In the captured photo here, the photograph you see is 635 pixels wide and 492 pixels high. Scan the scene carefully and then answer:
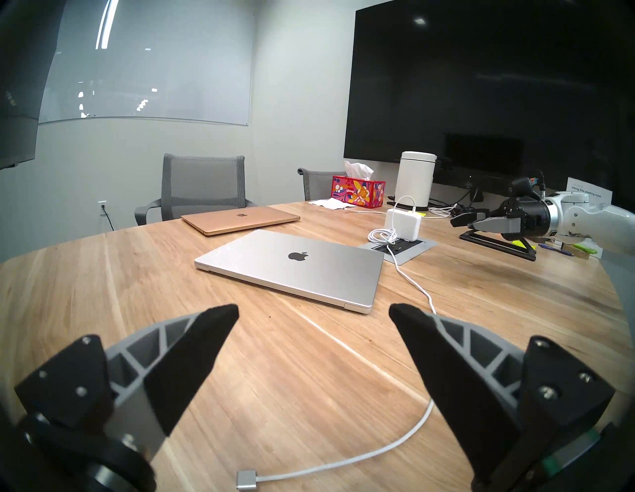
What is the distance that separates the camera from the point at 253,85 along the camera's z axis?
2349mm

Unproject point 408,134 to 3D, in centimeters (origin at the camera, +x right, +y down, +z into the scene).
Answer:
(50.5, -61.5, 126.2)

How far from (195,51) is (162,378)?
2.691 m

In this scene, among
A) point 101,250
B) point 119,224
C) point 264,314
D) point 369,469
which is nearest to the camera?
point 369,469

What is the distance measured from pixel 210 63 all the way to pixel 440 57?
2.001 meters

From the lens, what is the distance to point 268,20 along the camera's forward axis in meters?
2.009

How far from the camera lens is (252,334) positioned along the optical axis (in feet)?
0.938

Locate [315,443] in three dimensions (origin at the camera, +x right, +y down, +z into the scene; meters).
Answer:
(-0.001, 0.158, 0.175)

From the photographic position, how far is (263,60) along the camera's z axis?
85.17 inches

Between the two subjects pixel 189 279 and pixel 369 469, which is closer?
pixel 369 469

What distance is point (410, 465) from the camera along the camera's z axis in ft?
0.510

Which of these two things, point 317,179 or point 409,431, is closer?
point 409,431

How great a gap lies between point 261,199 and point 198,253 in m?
2.225

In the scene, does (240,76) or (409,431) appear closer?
(409,431)

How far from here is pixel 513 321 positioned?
1.084 ft

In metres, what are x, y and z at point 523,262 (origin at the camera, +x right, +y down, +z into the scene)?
(0.537, 0.041, 0.555)

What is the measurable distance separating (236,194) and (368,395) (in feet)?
4.418

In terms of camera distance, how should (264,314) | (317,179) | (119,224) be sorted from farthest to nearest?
(119,224)
(317,179)
(264,314)

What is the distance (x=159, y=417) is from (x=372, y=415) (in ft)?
0.631

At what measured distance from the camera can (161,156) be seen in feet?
6.195

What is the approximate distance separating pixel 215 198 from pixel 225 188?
0.078 m

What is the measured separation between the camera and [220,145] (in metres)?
2.268

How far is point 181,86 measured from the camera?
6.032ft
